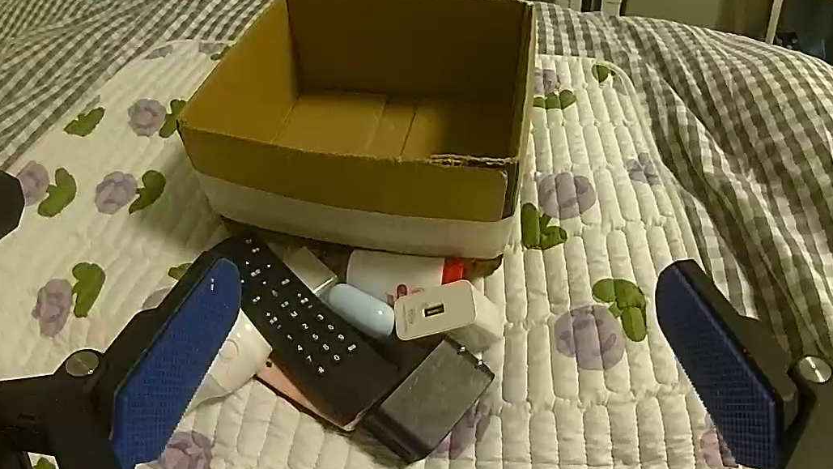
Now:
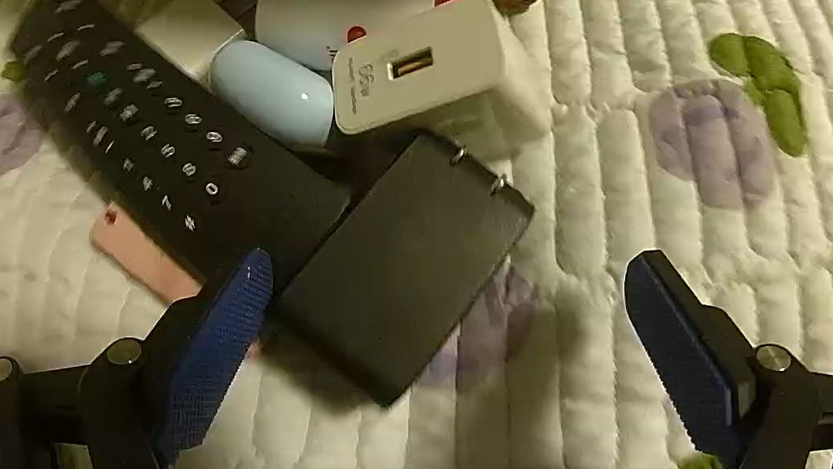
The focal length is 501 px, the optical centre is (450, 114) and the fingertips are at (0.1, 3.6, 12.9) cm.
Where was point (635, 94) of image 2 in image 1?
[549, 315]
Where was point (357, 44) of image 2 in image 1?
[407, 298]
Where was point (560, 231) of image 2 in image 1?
[504, 383]
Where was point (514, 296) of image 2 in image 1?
[480, 414]
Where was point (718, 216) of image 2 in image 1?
[588, 373]
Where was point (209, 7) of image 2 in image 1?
[314, 260]
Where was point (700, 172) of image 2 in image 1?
[579, 353]
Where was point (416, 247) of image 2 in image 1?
[441, 389]
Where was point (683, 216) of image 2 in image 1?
[568, 374]
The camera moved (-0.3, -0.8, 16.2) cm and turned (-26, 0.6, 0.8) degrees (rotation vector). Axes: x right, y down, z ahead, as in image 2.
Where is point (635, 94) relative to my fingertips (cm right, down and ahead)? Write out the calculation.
Same point in image 1: (549, 315)
Lens distortion: small
With the camera's turn undone = (549, 315) rotated by (26, -0.6, -0.8) degrees = (538, 76)
Shift in x = 538 - 635 = -97 px
Pixels from centre = 538 - 450 = 88 px
Depth = (focal length * move right - pixels from centre * move ahead) / shift = (501 * (-0.3) - 88 * 16.2) / (-97) = (-150.3 - 1425.6) / (-97) = -1575.9 / (-97) = 16.2 cm
Right of the camera ~ 6.3 cm
Down from the camera ~ -0.7 cm
From the fingertips = (right, down, depth) - fingertips = (6.3, -0.7, 16.2) - (0.1, 3.6, 12.9) = (6.2, -4.3, 3.3) cm
Would the fingertips close on that exact spot? no
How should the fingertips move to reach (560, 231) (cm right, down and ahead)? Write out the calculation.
Same point in image 1: (504, 383)
Lens distortion: too large to triangulate
Depth ~ 14.3 cm
Right of the camera ~ 3.3 cm
Down from the camera ~ 3.5 cm
From the fingertips = (right, down, depth) - fingertips = (3.3, 3.5, 14.3) - (0.1, 3.6, 12.9) = (3.2, -0.1, 1.4) cm
Would the fingertips close on that exact spot? maybe
